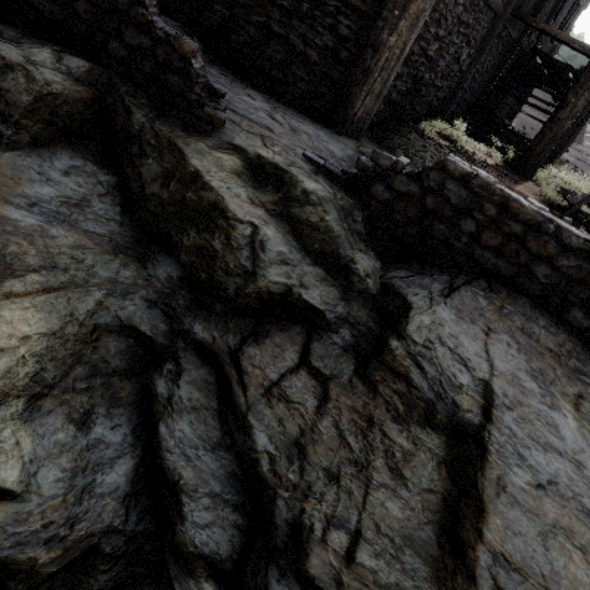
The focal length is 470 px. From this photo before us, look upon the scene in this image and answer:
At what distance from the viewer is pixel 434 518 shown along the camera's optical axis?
3574 millimetres

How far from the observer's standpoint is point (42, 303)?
10.7 feet

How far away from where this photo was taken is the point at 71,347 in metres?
3.50

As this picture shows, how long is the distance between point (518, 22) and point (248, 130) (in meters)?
9.32

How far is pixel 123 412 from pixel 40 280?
1365mm

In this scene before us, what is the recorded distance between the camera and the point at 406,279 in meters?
4.44

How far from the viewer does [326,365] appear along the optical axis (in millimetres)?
4118

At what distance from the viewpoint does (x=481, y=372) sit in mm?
3969

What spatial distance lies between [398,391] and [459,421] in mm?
479

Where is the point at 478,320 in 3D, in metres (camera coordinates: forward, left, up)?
(4.19, -1.52, -0.20)

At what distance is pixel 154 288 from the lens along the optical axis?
4.20 meters

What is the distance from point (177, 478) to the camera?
3.78 metres

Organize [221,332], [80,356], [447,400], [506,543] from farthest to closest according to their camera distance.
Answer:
[221,332] > [447,400] > [80,356] > [506,543]

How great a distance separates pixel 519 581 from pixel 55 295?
3691mm

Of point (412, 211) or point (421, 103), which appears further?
point (421, 103)

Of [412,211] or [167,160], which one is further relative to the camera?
[412,211]

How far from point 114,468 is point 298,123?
4.28 m

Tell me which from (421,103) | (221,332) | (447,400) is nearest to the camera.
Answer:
(447,400)

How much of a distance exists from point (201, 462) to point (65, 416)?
114 cm

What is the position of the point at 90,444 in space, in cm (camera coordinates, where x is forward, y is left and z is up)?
(363, 161, -117)

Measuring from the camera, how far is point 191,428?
3958 millimetres

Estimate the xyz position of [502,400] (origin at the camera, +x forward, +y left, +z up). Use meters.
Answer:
(3.86, -1.56, -0.79)

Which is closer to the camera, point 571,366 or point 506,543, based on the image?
point 506,543
